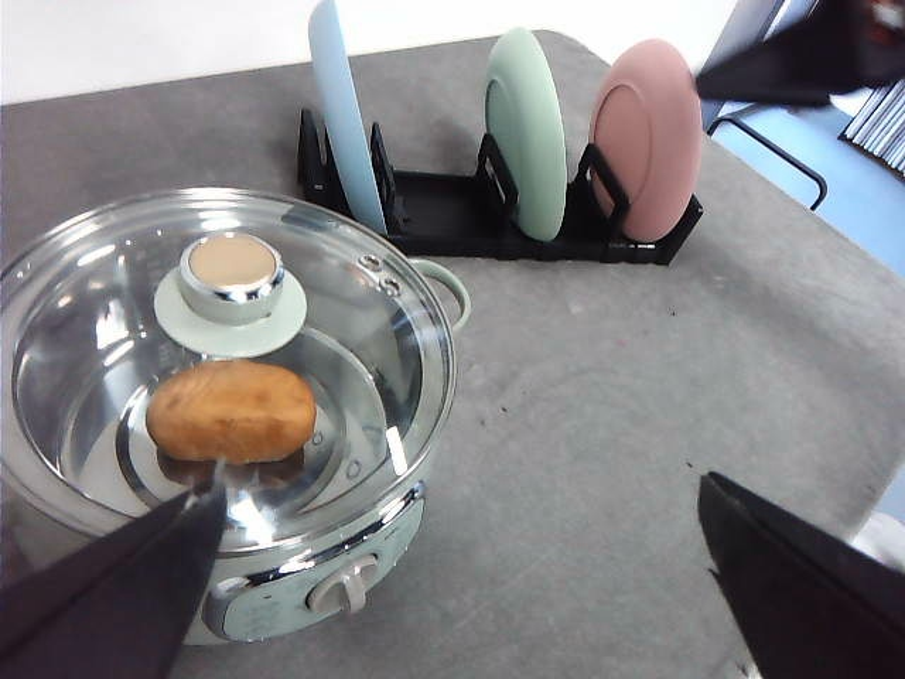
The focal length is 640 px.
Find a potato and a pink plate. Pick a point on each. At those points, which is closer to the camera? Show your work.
Potato: pixel (241, 410), depth ≈ 36.5 cm
Pink plate: pixel (645, 120), depth ≈ 61.1 cm
Comparison: 36.5 < 61.1
Answer: potato
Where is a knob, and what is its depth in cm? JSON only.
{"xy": [341, 590], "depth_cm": 32.3}
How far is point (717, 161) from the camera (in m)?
0.948
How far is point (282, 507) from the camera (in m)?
0.401
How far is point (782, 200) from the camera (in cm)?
91.9
